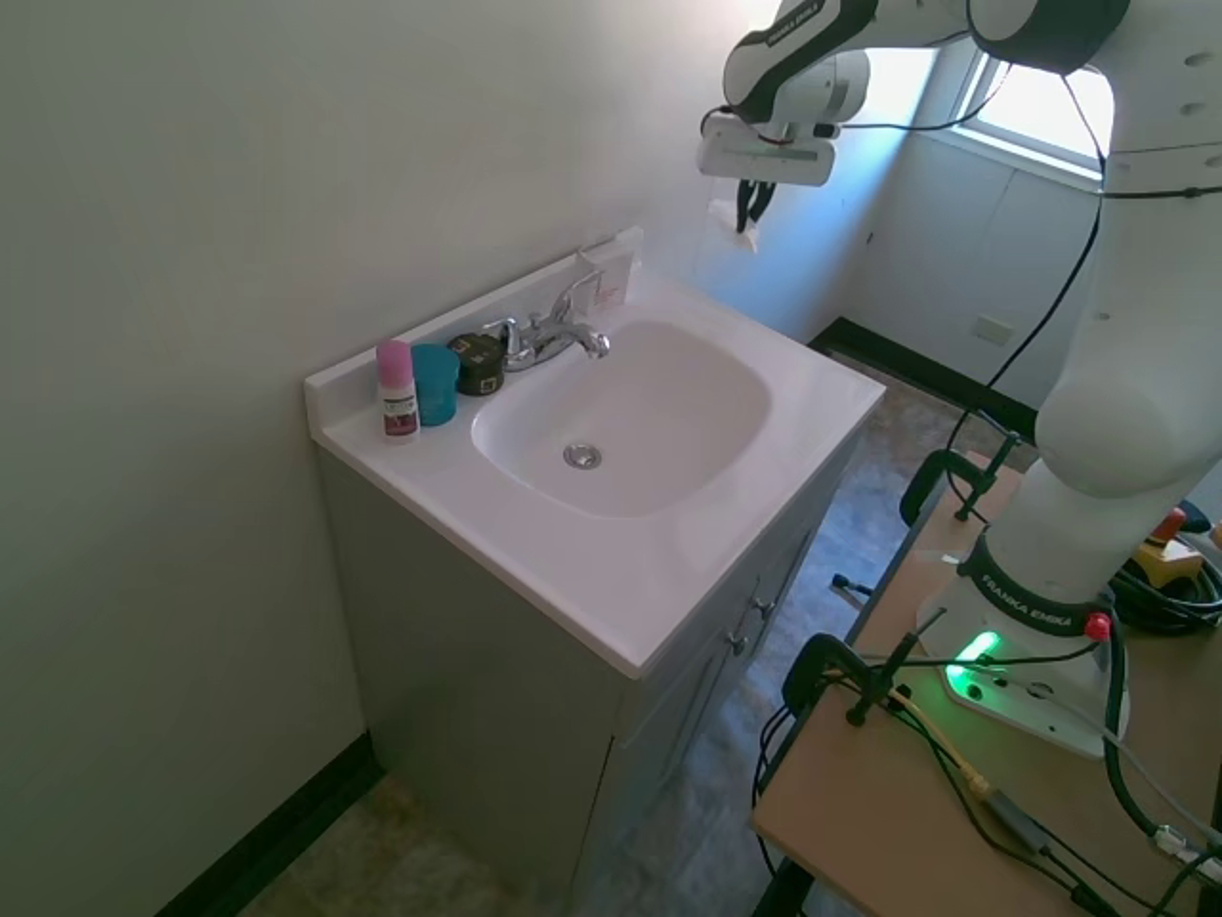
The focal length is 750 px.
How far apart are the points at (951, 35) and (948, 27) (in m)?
0.015
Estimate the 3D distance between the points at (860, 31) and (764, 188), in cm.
38.4
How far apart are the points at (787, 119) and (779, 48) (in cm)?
10.5
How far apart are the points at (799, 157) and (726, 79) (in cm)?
22.5
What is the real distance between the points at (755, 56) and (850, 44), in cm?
13.2
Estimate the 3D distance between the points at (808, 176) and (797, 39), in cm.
32.2
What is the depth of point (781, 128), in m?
1.024
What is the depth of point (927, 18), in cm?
70.5
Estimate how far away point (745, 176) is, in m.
1.102
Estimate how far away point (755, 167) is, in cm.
109.1
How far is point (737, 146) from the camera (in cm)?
106.8
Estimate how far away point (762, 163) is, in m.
1.087
